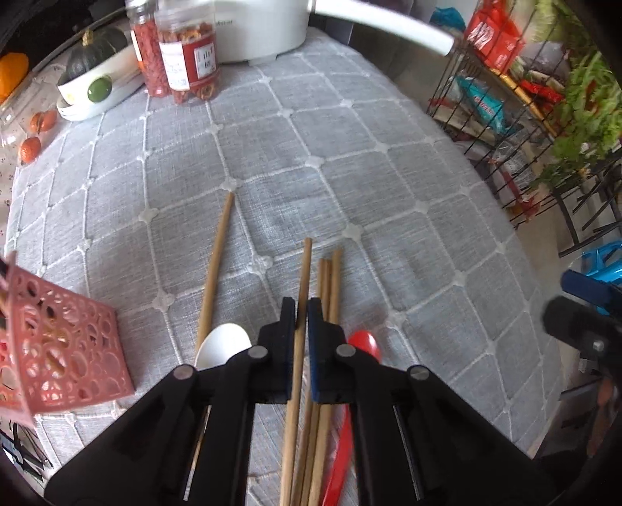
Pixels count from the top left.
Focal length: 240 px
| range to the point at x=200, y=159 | 0.18 meters. |
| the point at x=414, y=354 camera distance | 0.14 meters. |
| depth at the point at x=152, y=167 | 0.18 meters. |
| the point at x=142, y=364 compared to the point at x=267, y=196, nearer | The point at x=142, y=364. |
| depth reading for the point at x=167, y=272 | 0.15 meters. |
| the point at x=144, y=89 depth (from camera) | 0.22 meters. |
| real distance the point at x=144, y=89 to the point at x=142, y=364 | 0.32 meters. |
